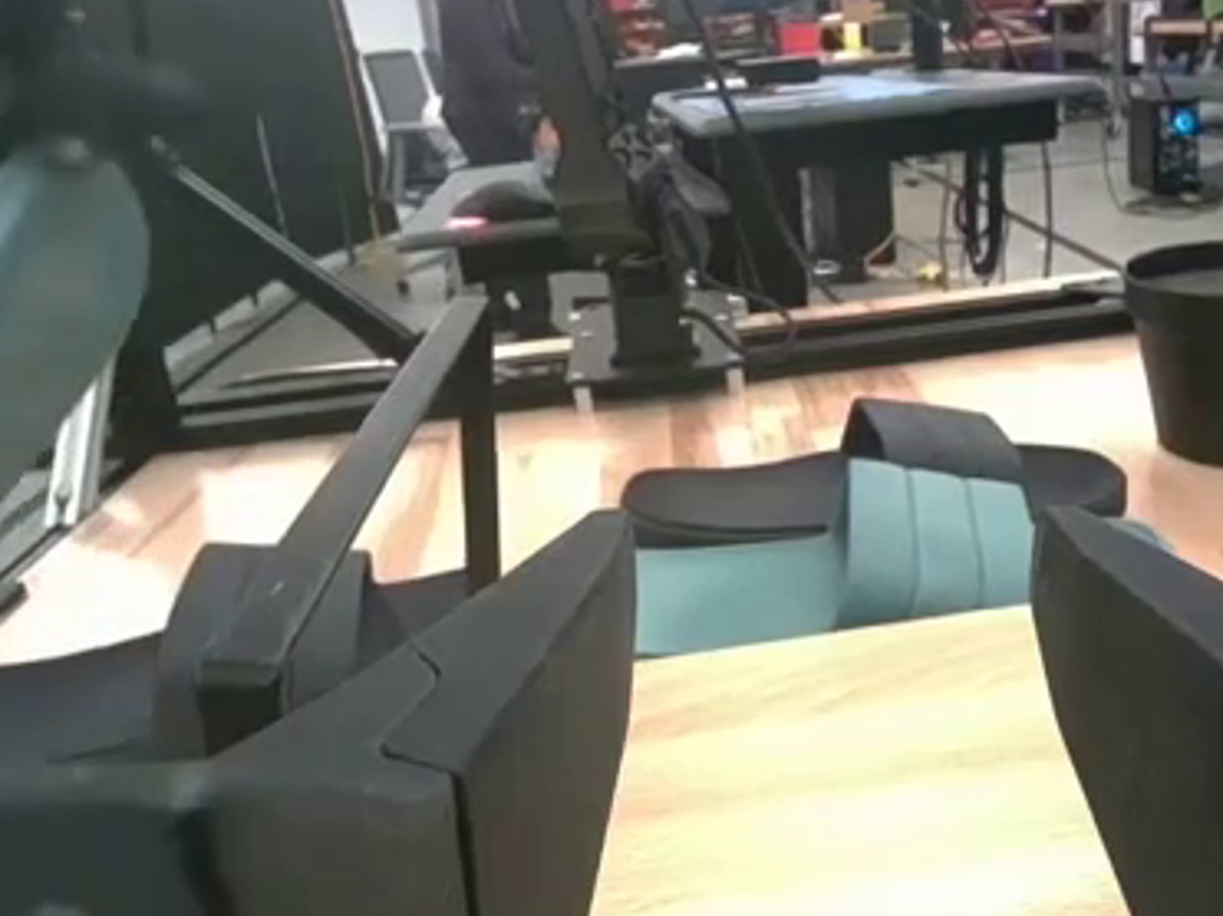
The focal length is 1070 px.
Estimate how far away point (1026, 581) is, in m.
0.390
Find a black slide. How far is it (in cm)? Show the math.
Location: (749, 505)
Edges: (629, 484), (1079, 451)
Apparent size = √((1079 - 629)² + (484 - 451)²) = 451 px
Actual size ≈ 23.2 cm
Depth = focal length · actual size / apparent size = 1070 · 23.2 / 451 = 55.0 cm
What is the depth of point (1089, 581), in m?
0.092
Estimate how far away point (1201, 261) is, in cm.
60.6
